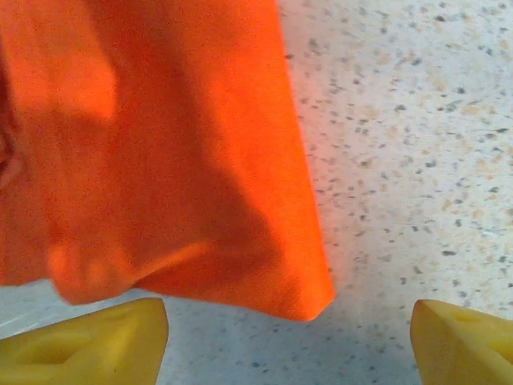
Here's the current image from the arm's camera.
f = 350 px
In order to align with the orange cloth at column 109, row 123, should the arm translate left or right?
left
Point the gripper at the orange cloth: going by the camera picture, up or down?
up
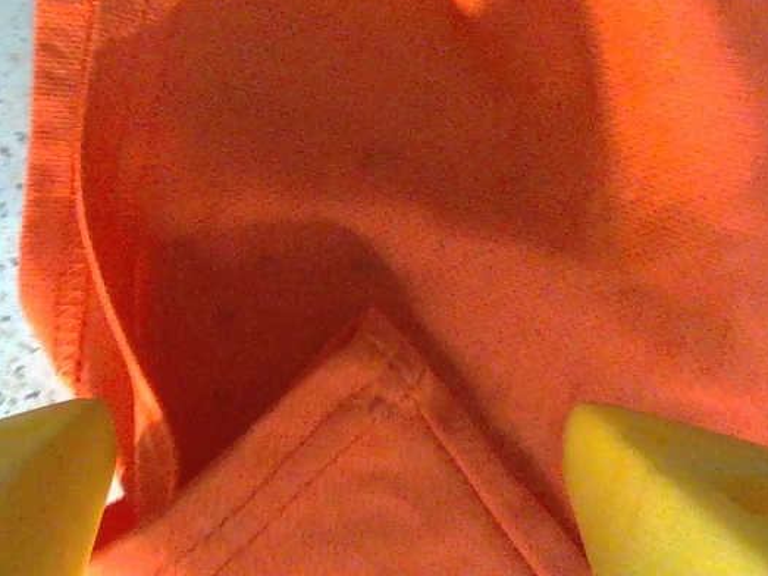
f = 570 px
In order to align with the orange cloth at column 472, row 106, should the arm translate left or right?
right
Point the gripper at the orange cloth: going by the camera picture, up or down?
up
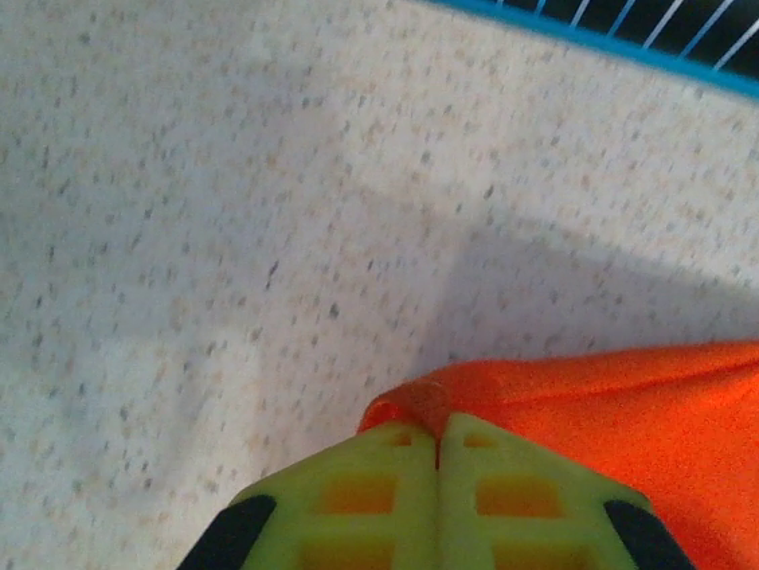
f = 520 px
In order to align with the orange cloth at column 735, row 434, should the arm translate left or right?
right
